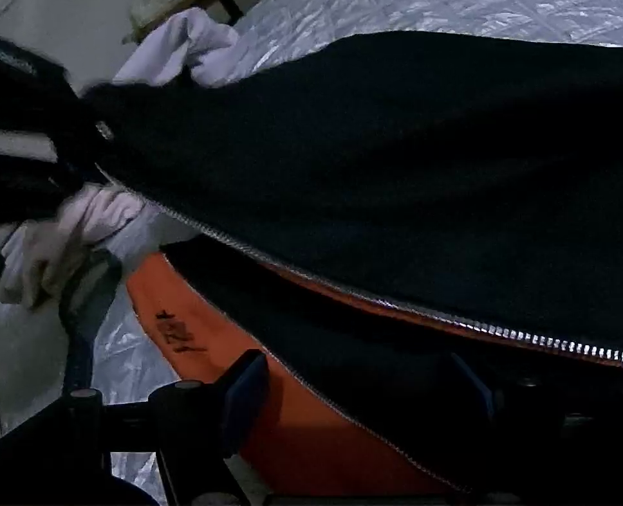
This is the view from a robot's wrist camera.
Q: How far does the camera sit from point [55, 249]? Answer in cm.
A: ~36.0 cm.
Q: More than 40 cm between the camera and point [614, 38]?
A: Nope.
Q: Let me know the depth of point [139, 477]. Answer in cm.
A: ~20.6 cm.
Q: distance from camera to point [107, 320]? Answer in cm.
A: ~31.2 cm.
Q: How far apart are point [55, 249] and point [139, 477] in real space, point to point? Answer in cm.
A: ~23.0 cm.
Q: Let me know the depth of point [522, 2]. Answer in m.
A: ~0.304 m.
